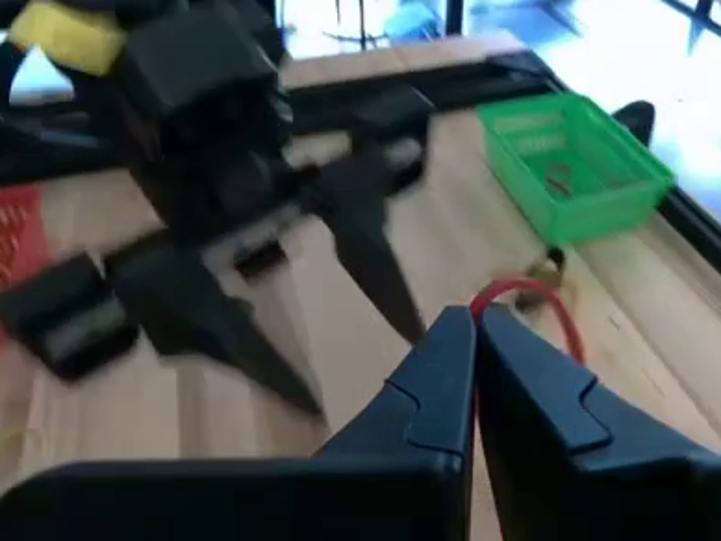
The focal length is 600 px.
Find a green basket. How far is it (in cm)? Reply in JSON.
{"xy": [586, 180], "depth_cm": 55.7}
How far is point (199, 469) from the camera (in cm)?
3.5
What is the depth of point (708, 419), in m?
0.374
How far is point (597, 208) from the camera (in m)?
0.463
